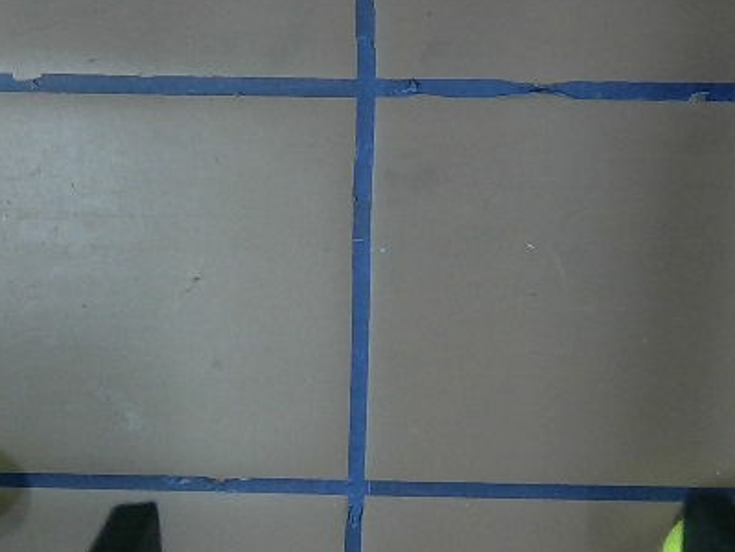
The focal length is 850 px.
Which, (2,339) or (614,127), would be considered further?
(2,339)

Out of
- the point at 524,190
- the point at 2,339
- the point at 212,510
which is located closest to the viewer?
the point at 524,190

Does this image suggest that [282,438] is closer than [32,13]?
No

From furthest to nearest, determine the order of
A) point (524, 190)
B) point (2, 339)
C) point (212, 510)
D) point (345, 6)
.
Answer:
point (212, 510) > point (2, 339) > point (524, 190) > point (345, 6)

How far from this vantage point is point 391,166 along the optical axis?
0.463 meters

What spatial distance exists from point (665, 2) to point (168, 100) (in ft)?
0.879

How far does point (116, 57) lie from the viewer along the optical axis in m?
0.446

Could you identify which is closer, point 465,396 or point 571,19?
point 571,19

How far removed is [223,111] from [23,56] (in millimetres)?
111

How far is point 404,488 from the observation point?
525 mm

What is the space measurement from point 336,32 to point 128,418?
0.257m

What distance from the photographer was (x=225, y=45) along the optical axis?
44.3 cm

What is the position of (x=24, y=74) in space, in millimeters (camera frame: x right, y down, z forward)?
(-184, -108, 449)

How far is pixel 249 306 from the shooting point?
0.489 metres

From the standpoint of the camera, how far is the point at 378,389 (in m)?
0.505

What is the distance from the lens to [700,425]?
511 millimetres

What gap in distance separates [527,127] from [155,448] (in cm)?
28.7

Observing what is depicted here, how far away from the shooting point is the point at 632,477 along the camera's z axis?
522 mm

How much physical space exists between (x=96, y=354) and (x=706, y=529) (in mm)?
417

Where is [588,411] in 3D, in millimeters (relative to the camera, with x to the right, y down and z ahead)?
(129, 79, 508)

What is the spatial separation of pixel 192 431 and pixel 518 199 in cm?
23.5

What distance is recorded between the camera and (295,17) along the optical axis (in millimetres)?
439

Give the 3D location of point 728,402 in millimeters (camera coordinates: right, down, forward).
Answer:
(210, 73, 506)
